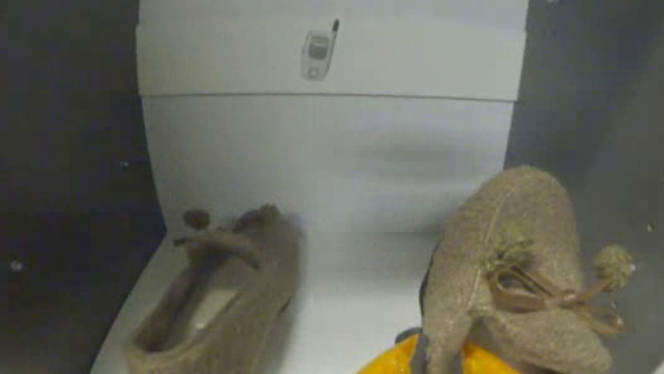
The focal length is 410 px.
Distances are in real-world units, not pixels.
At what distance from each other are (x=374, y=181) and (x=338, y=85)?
0.364 ft

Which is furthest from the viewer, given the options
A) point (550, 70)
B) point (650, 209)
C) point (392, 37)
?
point (392, 37)

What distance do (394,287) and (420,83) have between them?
8.06 inches

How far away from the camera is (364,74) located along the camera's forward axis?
348 millimetres

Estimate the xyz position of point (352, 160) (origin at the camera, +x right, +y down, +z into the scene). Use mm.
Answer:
(19, -28, 388)

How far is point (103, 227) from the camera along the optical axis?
29.6cm

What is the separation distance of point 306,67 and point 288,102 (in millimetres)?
38

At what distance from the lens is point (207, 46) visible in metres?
0.339

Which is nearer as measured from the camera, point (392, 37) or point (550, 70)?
point (550, 70)

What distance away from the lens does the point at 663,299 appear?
141mm

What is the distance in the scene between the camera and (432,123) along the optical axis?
367 mm

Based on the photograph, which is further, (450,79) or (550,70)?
(450,79)

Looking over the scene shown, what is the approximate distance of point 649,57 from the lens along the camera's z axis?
0.503 ft

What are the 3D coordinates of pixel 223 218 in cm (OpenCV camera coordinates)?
(-11.5, 3.7, 42.4)

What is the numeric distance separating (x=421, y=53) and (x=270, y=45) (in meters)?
0.131

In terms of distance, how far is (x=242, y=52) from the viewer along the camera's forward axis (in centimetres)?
34.2

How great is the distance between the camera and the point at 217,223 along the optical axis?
16.83 inches

